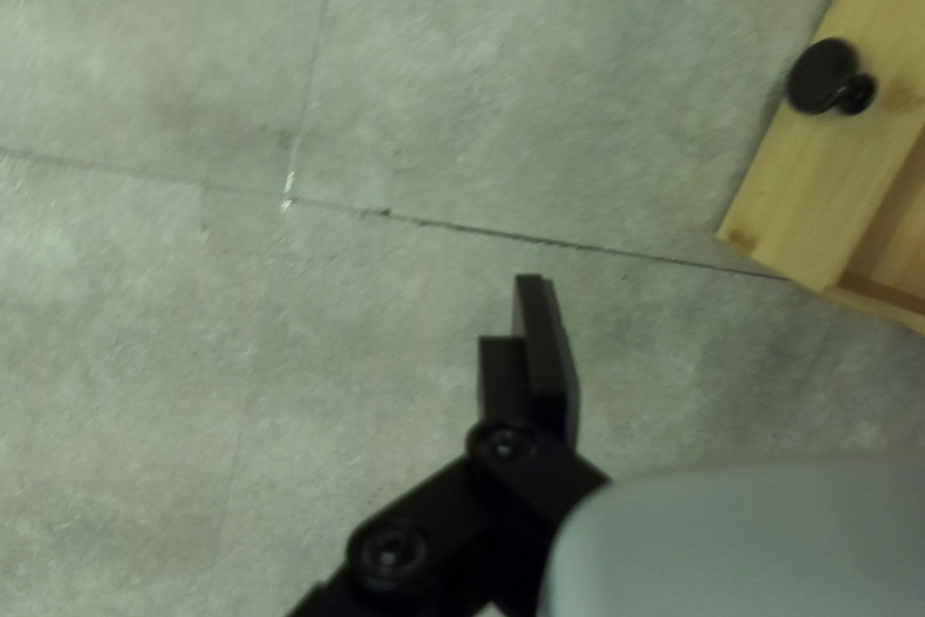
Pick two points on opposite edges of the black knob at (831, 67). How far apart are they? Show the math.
Real span: about 2.7 cm
Edge pixels: (831, 108), (832, 37)
Apparent span = sqrt((832 - 831)^2 + (108 - 37)^2) = 71 px
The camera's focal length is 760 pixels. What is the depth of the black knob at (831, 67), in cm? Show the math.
Distance = focal length * real span / apparent span = 760 * 2.7 / 71 = 28.9 cm
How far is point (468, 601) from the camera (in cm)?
10.3
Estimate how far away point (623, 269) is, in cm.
35.9
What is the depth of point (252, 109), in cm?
27.4
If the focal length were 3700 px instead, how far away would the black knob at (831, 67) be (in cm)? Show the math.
Distance = focal length * real span / apparent span = 3700 * 2.7 / 71 = 140.7 cm
